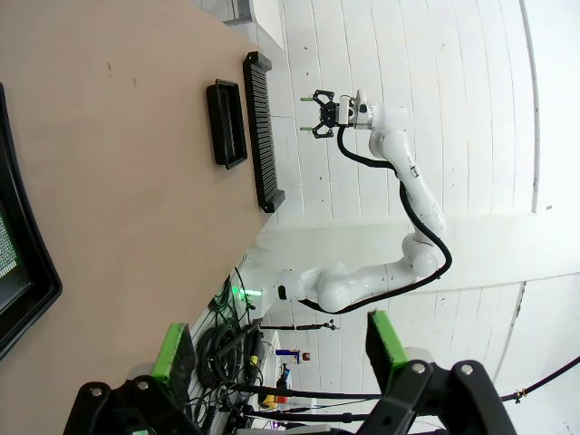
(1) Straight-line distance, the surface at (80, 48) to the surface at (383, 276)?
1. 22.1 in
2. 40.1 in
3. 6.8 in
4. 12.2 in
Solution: 2
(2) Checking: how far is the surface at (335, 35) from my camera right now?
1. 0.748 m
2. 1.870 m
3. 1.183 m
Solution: 2
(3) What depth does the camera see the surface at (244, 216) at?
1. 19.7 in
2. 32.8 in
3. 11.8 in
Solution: 2
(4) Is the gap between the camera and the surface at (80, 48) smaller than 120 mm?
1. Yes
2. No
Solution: 2
